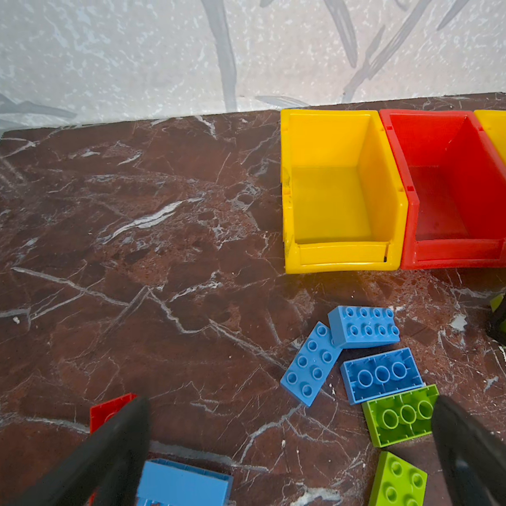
Prompt: To pass between the blue lego located at (x=310, y=367) and the green brick located at (x=400, y=413) without going around either, which side of the green brick located at (x=400, y=413) should the fingers skim past, left or right?
(1) right
(2) left
Response: 2

Prompt: A puck slides from the yellow bin located at (x=341, y=183) horizontally toward the right border of the image. Will it go over the image's central vertical line?
(1) yes
(2) no
Response: 2

Prompt: An instruction says 'move ___ from the green brick located at (x=400, y=413) to reach the blue lego located at (x=310, y=367)' in the camera's view. Which word would make it wrong, left or right?
(1) right
(2) left
Response: 1

